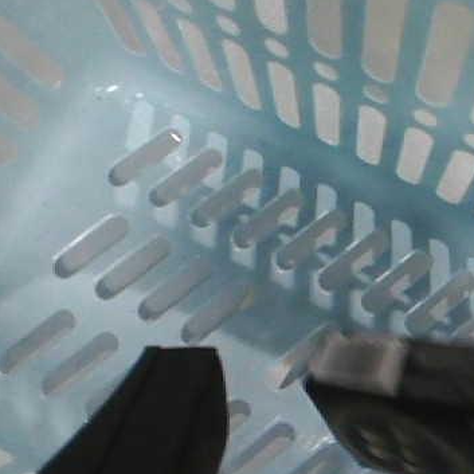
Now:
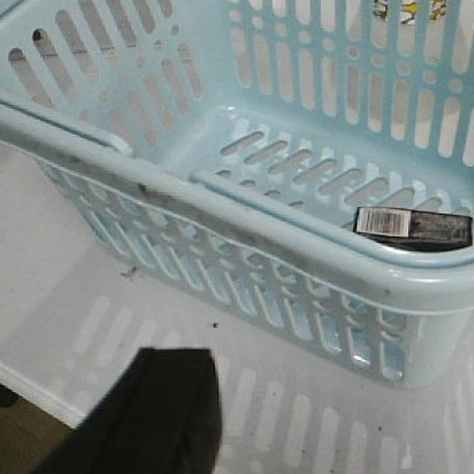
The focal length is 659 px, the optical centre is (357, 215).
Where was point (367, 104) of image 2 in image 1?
[353, 129]
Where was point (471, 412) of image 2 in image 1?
out of view
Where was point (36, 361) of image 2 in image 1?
out of view
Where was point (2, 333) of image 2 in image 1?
out of view
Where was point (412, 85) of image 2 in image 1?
[441, 140]
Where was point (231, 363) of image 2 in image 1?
out of view
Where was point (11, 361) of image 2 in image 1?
out of view
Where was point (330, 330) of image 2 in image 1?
out of view
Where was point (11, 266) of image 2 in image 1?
out of view
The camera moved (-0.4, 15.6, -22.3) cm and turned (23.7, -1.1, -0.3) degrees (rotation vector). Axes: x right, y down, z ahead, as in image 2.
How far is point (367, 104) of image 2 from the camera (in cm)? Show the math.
In image 1: (353, 129)
Lens distortion: small
With the camera's turn undone = (353, 129) rotated by (-23.7, 1.1, 0.3) degrees = (366, 407)
Parallax in y = 407 - 104 = 303 px
Pixels from centre = 407 - 215 = 192 px
Depth = (focal length * move down - pixels from centre * move ahead) / parallax = (659 * 15.6 - 192 * (-22.3)) / 303 = (10280.4 - (-4281.6)) / 303 = 14562 / 303 = 48.1 cm
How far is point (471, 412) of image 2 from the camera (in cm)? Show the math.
In image 1: out of view, so can't triangulate
Depth by eye: about 39.6 cm
